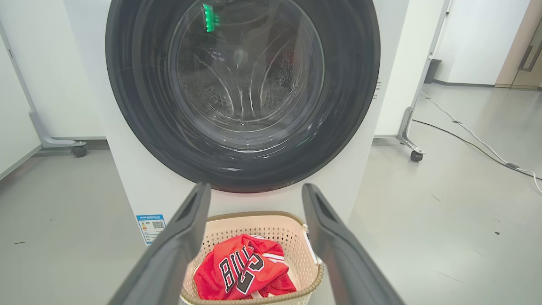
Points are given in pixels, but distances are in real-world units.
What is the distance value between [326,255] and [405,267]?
653 millimetres

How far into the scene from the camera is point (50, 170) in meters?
0.92

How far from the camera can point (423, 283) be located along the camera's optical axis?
55.6cm

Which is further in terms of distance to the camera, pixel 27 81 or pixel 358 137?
pixel 27 81

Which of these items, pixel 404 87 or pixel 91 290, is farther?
pixel 404 87

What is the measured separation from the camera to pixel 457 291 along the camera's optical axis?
1.770 ft

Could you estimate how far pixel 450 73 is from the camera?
9.390ft

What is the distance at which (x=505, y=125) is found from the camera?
1.64 metres

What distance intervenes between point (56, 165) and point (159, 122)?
91.9 centimetres

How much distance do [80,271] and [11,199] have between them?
0.52m

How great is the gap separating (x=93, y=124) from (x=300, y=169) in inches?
40.61

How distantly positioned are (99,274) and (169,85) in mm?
489

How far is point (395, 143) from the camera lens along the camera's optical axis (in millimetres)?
1281

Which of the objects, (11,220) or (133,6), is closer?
(133,6)

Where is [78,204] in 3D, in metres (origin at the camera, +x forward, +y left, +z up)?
(0.754, 0.654, -0.178)

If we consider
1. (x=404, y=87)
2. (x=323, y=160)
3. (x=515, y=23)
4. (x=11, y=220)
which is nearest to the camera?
(x=323, y=160)

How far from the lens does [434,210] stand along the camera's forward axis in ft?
2.61

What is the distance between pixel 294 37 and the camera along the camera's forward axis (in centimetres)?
41.5

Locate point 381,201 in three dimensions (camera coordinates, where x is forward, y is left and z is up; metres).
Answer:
(0.827, -0.380, -0.170)

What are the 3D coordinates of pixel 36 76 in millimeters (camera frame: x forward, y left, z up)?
(875, 959, 312)

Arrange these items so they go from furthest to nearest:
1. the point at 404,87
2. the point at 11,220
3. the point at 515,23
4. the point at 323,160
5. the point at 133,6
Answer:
the point at 515,23 > the point at 404,87 > the point at 11,220 > the point at 323,160 > the point at 133,6

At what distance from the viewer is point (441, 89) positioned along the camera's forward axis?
263.8 cm

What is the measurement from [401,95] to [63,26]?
4.602 feet
